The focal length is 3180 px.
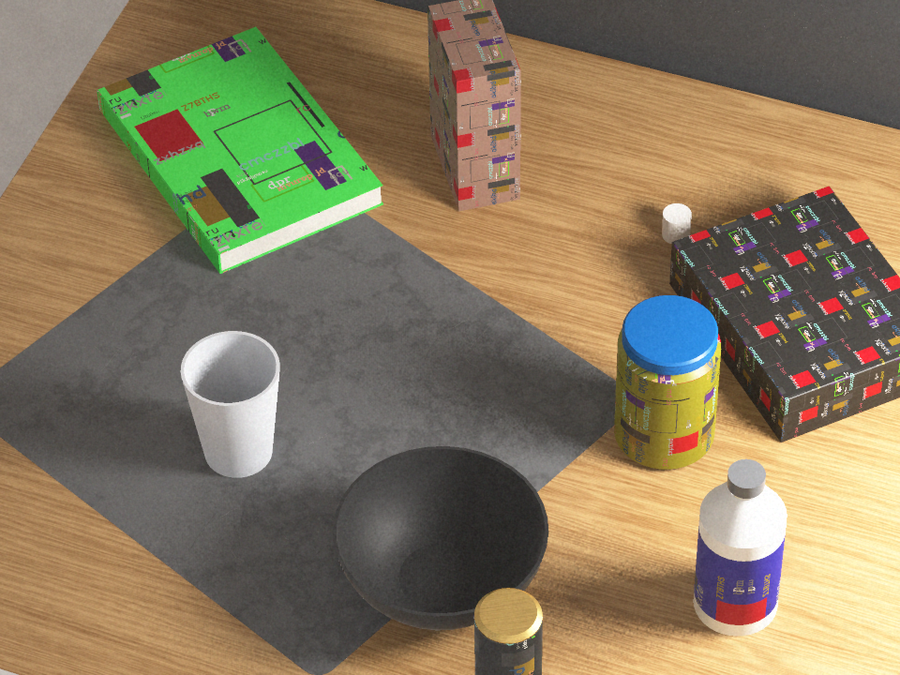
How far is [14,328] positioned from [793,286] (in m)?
0.695

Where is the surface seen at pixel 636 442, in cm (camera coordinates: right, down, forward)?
(15.9, 9.0, 270.6)

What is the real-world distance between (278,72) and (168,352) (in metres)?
0.344

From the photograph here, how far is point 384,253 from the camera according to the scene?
2900mm

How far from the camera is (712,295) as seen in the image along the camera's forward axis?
9.131 feet

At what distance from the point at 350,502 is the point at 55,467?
27.9 cm

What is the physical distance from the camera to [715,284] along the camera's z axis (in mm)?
2792

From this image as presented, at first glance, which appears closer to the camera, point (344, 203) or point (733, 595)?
point (733, 595)

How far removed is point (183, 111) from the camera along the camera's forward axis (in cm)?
299.0

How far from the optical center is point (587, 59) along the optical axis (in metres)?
3.068

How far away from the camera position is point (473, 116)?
2.848 m

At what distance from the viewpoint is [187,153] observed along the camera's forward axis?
2.953m

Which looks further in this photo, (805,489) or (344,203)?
(344,203)

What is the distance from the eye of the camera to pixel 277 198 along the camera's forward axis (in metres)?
2.913

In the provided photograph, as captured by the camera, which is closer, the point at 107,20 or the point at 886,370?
the point at 886,370

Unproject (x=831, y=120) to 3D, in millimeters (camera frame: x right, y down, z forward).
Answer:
(361, -206, 3007)

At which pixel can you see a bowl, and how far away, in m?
(439, 534), 2.675 m

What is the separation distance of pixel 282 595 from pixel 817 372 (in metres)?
0.497
